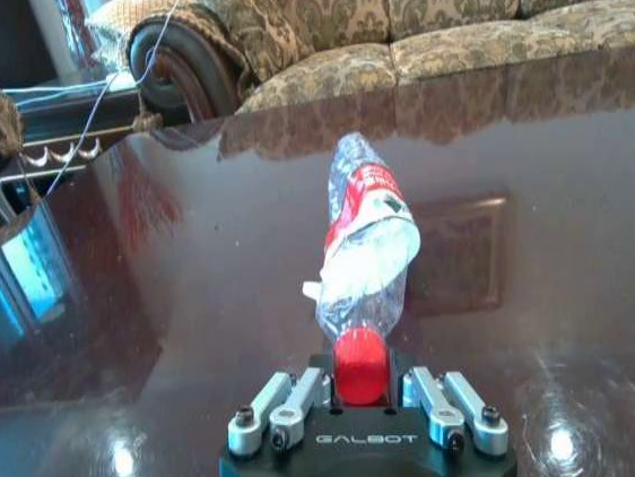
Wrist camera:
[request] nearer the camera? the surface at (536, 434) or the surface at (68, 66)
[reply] the surface at (536, 434)
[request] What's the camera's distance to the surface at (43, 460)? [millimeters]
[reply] 230 mm
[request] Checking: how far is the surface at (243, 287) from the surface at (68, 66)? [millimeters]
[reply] 2524 mm
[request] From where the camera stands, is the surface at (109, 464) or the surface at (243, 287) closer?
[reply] the surface at (109, 464)
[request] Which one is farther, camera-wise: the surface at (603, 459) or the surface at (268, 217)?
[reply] the surface at (268, 217)
